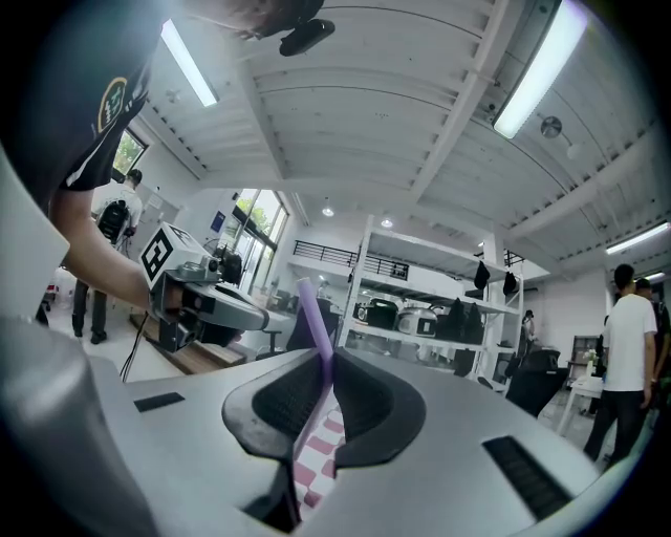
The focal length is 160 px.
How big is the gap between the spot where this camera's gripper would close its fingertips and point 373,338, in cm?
556.7

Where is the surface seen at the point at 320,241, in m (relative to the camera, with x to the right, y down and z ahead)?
(-0.689, -1.259, 7.463)

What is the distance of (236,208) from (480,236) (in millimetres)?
5602

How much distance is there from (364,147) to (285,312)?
614.9cm

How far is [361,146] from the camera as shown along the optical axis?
1582 mm

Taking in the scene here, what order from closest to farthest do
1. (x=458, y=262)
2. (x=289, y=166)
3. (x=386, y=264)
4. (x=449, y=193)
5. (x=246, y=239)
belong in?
1. (x=458, y=262)
2. (x=449, y=193)
3. (x=289, y=166)
4. (x=246, y=239)
5. (x=386, y=264)

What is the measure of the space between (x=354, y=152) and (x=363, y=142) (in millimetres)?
193

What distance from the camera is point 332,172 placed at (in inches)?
82.79

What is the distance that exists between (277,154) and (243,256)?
3.991 metres

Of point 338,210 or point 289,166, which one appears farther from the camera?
point 338,210

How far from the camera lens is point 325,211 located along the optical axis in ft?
22.211

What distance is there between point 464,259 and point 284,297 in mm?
6504

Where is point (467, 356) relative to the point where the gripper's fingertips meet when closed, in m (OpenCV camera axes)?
(1.162, 0.716, 0.931)

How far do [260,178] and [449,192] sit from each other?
9.407ft

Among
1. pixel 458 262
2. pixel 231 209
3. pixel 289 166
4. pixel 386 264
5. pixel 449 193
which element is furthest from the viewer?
pixel 386 264

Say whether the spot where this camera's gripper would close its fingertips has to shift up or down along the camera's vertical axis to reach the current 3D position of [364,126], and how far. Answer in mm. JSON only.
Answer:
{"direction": "up", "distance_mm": 1542}

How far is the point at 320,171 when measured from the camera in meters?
2.120

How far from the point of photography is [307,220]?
733.7 cm

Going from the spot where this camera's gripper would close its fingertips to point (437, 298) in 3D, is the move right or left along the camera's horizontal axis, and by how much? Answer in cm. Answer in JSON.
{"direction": "right", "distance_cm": 111.9}

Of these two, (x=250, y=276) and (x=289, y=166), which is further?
(x=250, y=276)

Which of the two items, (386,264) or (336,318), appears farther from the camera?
(386,264)

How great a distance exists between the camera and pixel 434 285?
185.94 inches

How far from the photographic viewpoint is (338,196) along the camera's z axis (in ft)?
7.401

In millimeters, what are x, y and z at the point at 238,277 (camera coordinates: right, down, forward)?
(-2556, 247, 3833)

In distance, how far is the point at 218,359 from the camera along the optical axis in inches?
55.56

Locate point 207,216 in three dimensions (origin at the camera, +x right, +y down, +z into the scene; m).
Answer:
(-2.780, -1.124, 2.814)

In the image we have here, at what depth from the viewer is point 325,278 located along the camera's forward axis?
23.237ft
